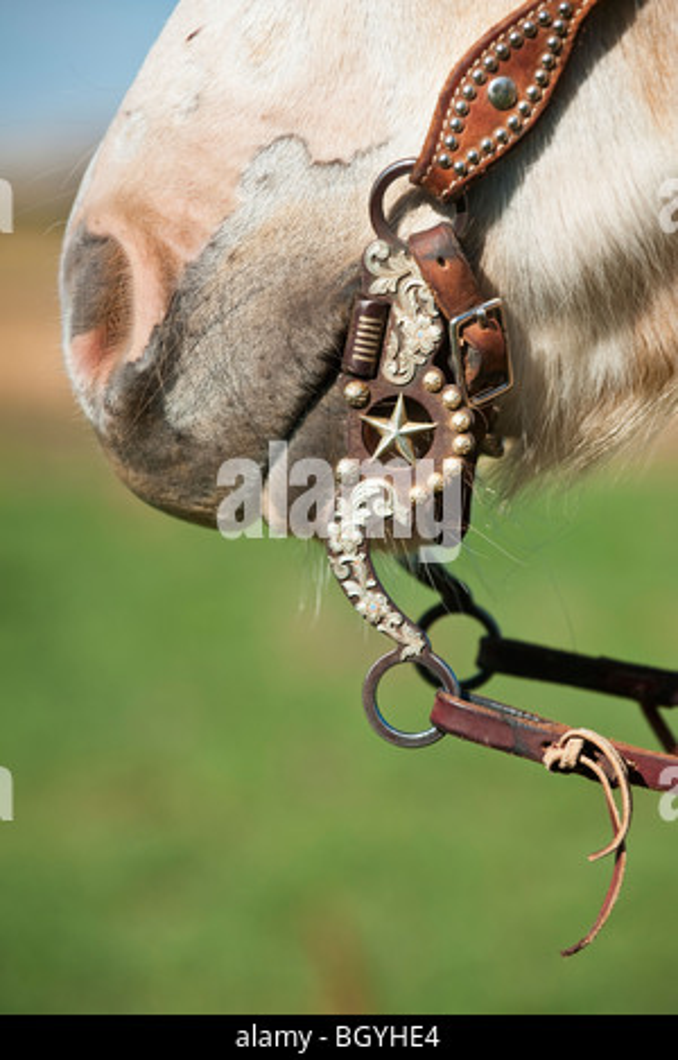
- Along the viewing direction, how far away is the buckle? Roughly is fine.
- 26 inches
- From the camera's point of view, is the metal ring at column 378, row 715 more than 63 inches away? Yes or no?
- no
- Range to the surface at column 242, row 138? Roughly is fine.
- 26 inches
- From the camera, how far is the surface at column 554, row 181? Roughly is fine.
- 25 inches
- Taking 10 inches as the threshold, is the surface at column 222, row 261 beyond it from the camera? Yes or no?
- yes
